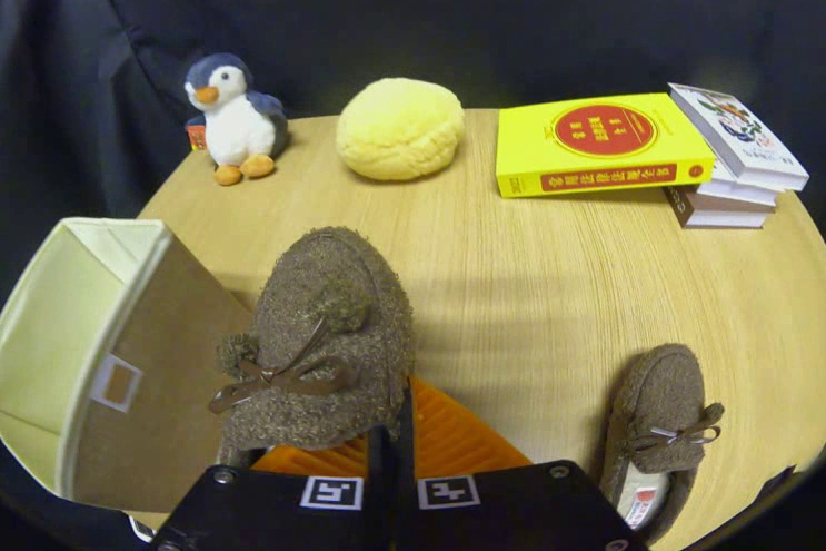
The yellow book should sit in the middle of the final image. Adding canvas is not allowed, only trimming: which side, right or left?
left

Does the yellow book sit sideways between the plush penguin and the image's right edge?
yes

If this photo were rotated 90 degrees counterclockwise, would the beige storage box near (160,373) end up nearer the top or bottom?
bottom

